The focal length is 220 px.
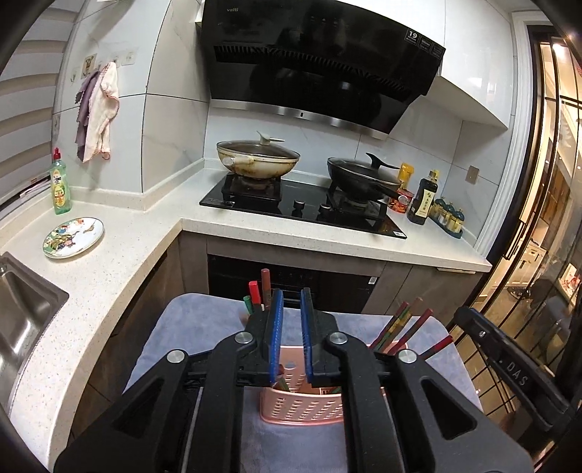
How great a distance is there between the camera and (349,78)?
74.3 centimetres

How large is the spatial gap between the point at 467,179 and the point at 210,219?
1.315 m

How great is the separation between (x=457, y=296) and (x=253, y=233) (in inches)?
39.05

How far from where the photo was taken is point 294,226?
68.0cm

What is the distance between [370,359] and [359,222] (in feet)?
2.570

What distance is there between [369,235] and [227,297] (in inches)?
21.49

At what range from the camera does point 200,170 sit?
40.42 inches

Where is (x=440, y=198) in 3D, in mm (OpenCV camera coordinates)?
(947, -238, 1185)

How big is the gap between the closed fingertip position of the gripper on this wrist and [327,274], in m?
0.613

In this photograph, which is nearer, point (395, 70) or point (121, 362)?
point (121, 362)

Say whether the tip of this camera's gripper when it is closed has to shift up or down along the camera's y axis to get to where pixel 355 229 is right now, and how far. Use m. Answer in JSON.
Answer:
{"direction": "up", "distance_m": 0.058}

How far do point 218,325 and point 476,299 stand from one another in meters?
1.256

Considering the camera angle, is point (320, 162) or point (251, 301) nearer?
point (251, 301)

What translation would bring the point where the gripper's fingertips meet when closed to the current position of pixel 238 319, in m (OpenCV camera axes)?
(-0.107, 0.134, 0.291)

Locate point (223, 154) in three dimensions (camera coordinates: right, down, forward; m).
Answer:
(-0.234, -0.281, 0.707)

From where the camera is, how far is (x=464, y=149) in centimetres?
96.7

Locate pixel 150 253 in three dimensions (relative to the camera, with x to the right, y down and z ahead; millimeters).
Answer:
(-318, 39, 430)

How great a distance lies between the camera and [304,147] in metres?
1.068

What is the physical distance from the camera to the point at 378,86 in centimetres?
73.6

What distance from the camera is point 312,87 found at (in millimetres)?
810

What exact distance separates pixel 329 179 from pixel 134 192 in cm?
90.9

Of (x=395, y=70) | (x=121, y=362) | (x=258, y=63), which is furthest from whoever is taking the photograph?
(x=258, y=63)

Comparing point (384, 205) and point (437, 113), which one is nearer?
point (384, 205)

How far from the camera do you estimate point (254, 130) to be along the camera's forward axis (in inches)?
40.05

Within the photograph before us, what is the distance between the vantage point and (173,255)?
1.987 feet

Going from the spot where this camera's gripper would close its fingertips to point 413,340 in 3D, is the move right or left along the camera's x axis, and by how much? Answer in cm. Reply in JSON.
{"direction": "right", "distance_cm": 28.2}

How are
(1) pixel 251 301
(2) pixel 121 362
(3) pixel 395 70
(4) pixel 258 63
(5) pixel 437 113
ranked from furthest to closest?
(5) pixel 437 113
(4) pixel 258 63
(3) pixel 395 70
(2) pixel 121 362
(1) pixel 251 301
